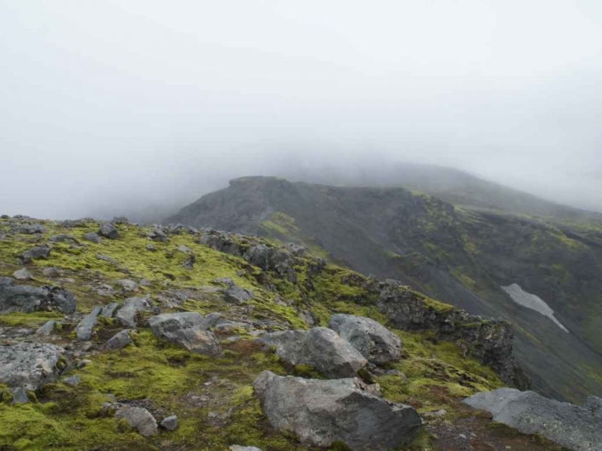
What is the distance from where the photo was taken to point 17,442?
409 inches

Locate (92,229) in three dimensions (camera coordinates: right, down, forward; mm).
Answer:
(-37682, 785, 60911)

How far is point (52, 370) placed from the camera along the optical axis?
14.5m

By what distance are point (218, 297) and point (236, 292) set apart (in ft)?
11.3

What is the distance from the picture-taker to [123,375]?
1684 centimetres

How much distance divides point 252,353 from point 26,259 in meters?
26.5

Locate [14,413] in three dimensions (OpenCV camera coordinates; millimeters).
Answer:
(-9814, 6444, 11433)

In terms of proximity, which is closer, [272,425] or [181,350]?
[272,425]

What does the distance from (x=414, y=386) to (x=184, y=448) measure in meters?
17.7

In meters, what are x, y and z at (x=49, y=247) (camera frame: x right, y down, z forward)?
(-27.38, 2.51, 36.60)

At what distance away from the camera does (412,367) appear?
30.9m

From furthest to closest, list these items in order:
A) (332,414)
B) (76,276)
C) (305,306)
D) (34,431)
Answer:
(305,306) > (76,276) > (332,414) > (34,431)

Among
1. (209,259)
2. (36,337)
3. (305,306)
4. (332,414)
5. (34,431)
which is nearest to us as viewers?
(34,431)

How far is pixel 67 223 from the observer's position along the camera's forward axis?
62.1 meters

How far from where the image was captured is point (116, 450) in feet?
37.8

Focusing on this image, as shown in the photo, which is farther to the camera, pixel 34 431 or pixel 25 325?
pixel 25 325

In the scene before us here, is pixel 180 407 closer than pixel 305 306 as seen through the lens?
Yes

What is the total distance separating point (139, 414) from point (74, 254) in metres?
33.2

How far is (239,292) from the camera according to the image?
1761 inches

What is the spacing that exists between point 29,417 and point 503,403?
73.0 feet

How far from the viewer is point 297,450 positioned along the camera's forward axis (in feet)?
43.3

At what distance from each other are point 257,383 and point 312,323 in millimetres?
39299

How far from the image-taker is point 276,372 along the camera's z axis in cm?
2041
